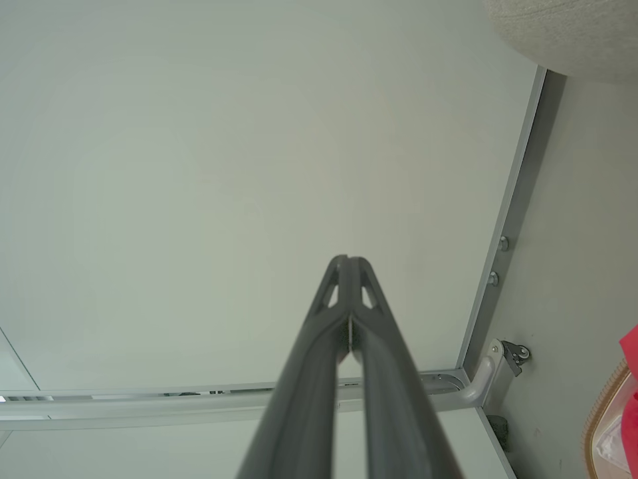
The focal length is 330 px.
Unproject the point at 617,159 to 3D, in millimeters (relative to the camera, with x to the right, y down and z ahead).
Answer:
(476, -127, 478)

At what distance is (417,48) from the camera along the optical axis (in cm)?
53.4

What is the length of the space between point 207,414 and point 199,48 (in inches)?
30.01

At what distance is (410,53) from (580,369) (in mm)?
642

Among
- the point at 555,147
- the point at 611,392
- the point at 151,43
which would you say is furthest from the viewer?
the point at 555,147

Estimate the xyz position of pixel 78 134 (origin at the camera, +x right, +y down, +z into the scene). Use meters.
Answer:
(-0.422, -0.185, 0.581)

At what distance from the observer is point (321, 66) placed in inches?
21.56

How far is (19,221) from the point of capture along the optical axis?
646 mm

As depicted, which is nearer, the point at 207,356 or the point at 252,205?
the point at 252,205

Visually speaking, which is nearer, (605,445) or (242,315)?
(605,445)

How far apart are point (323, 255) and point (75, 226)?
498 millimetres

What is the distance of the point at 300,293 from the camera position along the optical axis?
76.0cm

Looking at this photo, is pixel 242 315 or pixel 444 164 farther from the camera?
pixel 242 315

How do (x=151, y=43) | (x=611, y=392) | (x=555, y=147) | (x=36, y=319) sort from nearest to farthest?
1. (x=611, y=392)
2. (x=151, y=43)
3. (x=555, y=147)
4. (x=36, y=319)

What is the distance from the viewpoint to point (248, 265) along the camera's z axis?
718mm

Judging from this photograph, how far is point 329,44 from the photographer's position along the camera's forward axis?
0.53 m

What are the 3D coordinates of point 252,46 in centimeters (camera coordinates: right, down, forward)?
(-10.9, -31.6, 53.2)

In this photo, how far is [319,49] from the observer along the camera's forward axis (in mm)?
536

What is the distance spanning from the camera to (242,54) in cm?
53.8

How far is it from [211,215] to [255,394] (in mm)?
484

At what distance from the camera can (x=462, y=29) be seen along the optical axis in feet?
1.71

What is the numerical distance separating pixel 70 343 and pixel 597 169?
1161 millimetres

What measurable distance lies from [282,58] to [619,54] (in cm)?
47.0
